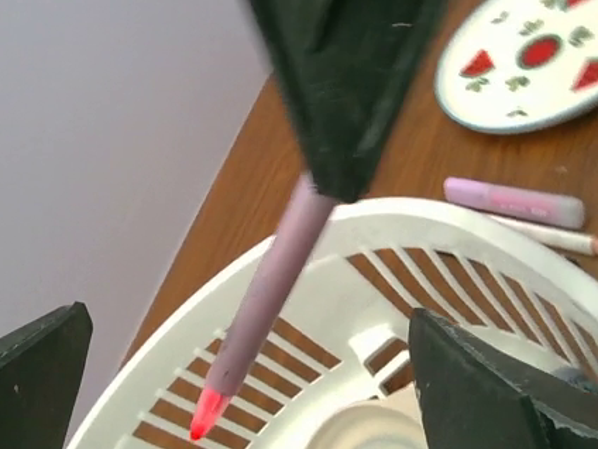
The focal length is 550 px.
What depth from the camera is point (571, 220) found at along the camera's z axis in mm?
400

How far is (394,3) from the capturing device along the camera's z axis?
11.0cm

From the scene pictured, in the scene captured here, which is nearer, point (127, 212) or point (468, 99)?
point (468, 99)

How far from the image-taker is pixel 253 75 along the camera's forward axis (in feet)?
2.805

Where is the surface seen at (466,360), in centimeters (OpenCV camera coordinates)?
(3.2, 2.6, 10.6)

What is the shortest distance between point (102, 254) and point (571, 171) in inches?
21.30

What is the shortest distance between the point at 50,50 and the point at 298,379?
19.51 inches

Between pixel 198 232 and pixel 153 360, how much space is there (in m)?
0.374

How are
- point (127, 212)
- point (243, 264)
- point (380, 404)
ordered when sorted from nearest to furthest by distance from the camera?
point (380, 404)
point (243, 264)
point (127, 212)

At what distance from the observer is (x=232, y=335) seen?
156mm

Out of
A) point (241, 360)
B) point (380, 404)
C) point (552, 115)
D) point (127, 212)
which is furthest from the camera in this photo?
point (127, 212)

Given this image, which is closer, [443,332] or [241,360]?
[443,332]

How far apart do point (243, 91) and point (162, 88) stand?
0.450 ft

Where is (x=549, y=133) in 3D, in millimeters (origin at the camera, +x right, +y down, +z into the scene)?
(210, -76, 468)

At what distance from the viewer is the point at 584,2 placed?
509mm

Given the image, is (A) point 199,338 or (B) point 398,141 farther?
(B) point 398,141

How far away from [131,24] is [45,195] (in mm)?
254

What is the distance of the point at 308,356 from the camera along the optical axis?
428 mm

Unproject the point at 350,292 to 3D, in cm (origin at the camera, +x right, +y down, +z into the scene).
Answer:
(3.5, 4.8, 38.4)

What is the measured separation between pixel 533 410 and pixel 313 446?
12.20 inches

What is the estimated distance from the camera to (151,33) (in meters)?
0.740

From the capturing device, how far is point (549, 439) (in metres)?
0.076

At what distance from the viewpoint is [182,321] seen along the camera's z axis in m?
0.387
